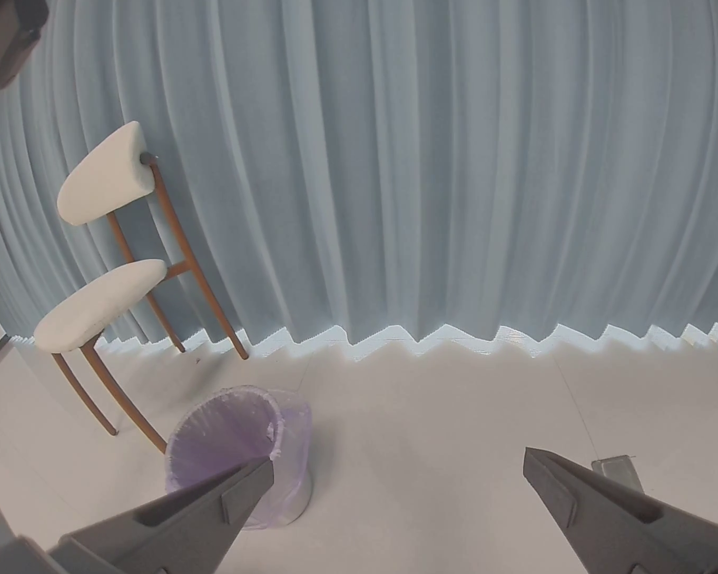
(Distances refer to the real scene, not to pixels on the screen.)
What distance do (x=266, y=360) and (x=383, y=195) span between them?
2.179 feet

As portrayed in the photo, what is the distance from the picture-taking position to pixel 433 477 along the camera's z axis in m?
0.48

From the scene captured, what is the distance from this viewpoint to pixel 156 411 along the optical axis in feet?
2.56

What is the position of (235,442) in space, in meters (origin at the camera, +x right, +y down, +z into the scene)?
(-0.266, 0.307, 0.490)

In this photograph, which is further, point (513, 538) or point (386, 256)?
point (386, 256)

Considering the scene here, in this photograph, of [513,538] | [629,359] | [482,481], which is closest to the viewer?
[513,538]

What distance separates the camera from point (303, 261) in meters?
0.82

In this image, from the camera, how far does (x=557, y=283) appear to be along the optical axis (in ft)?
2.15

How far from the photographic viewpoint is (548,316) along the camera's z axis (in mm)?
720

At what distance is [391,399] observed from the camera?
0.70 metres

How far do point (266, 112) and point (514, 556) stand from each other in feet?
3.58

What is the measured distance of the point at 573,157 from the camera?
503mm

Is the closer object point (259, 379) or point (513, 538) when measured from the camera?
point (513, 538)

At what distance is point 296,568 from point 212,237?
0.84 meters

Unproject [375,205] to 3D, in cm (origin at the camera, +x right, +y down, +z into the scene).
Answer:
(4.2, -21.9, 72.9)

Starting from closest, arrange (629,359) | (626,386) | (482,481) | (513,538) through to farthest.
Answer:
(513,538)
(482,481)
(626,386)
(629,359)

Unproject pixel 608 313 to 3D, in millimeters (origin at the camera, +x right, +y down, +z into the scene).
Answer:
(809, 60, 666)

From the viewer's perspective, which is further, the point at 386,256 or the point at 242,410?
the point at 386,256

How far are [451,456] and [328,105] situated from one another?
2.711ft

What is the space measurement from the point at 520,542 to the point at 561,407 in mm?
379

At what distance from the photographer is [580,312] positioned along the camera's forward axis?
2.335ft

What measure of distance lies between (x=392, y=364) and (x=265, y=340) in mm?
507

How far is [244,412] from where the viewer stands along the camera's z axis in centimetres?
48.7
